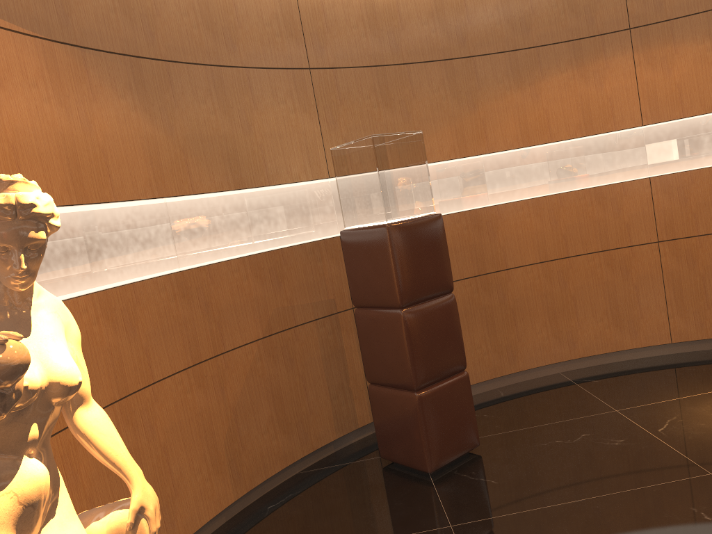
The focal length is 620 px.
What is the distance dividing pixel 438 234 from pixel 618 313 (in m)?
2.18

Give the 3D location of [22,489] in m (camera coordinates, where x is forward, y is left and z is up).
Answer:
(1.45, 0.78, -0.52)

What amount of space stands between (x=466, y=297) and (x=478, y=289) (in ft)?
0.36

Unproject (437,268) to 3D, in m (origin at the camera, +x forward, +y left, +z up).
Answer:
(3.63, -0.48, -0.01)

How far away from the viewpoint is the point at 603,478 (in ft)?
10.6

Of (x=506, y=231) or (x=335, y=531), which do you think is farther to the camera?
(x=506, y=231)

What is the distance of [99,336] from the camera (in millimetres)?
2812

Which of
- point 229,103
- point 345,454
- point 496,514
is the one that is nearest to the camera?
point 496,514

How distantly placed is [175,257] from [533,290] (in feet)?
9.46

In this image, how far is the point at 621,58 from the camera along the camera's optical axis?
4.77m

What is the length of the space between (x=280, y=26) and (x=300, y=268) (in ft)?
5.22

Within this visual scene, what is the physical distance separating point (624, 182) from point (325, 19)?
2.62 meters

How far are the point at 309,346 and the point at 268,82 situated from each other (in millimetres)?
1731

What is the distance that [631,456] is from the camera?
3.41 metres

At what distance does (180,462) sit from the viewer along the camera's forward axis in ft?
10.5

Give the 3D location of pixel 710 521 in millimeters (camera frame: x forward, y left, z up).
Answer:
(2693, -1550, -1113)

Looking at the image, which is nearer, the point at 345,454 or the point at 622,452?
the point at 622,452

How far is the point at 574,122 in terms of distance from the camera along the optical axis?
4.84m

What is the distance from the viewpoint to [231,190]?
12.1ft

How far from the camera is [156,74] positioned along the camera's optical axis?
131 inches

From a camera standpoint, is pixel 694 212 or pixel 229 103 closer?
pixel 229 103

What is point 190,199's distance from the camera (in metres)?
3.46

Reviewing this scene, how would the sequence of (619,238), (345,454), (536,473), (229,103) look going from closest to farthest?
(536,473), (229,103), (345,454), (619,238)
